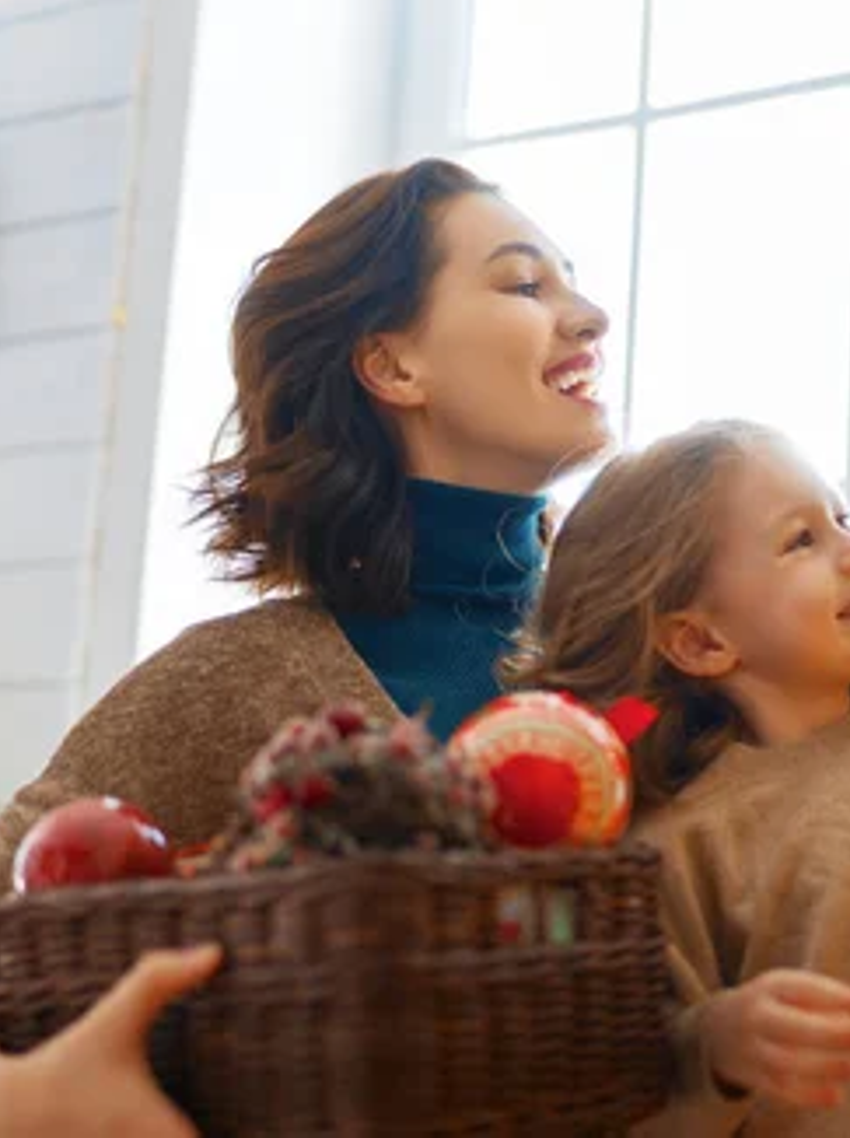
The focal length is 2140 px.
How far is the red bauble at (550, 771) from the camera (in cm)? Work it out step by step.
Endpoints: (449, 752), (629, 752)
Real size ≈ 9.0 cm
Size in the image = 629 - 449 = 180 px
Depth = focal length * real size / size in the image = 2140 * 9.0 / 180 = 107.0 cm
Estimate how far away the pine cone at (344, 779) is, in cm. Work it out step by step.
Endpoints: (195, 869), (494, 845)
Real size ≈ 13.0 cm
Size in the image = sqrt((494 - 195)^2 + (869 - 845)^2) = 300 px
Depth = focal length * real size / size in the image = 2140 * 13.0 / 300 = 92.7 cm
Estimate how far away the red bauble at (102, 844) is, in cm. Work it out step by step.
Endpoints: (12, 869), (172, 849)
Real size ≈ 7.8 cm
Size in the image = sqrt((172 - 12)^2 + (869 - 849)^2) = 161 px
Depth = focal length * real size / size in the image = 2140 * 7.8 / 161 = 103.7 cm
